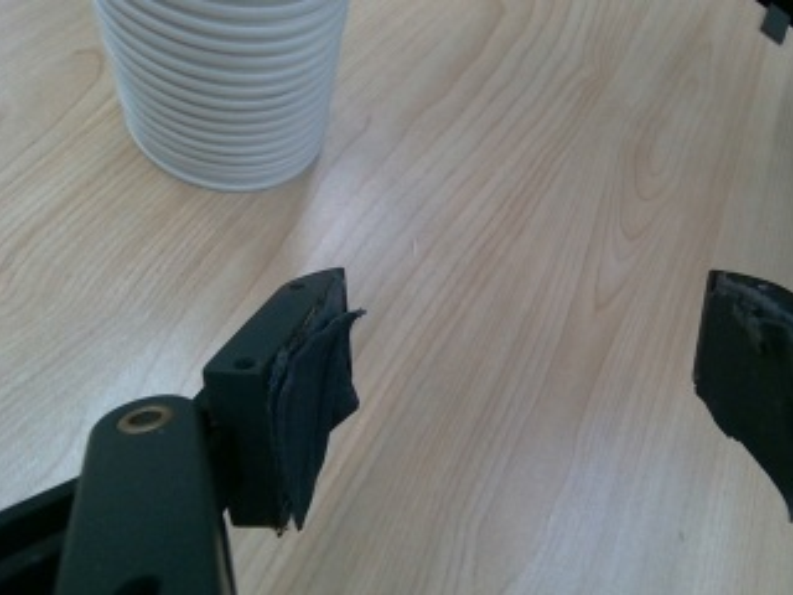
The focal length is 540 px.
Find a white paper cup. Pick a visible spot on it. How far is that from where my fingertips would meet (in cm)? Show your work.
Where the fingertips would meet: pixel (518, 307), depth ≈ 11.2 cm
White paper cup: pixel (224, 65), depth ≈ 14.9 cm
Ahead = object depth - fingertip depth = 14.9 - 11.2 = 3.7 cm
Right of the fingertips ≈ -7.9 cm
Down from the fingertips ≈ -6.7 cm
Distance = √(ahead² + right² + down²) = √(3.7² + (-7.9)² + (-6.7)²) = 11.0 cm
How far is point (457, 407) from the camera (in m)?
0.19
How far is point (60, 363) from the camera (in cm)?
15.6
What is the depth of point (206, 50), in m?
0.14
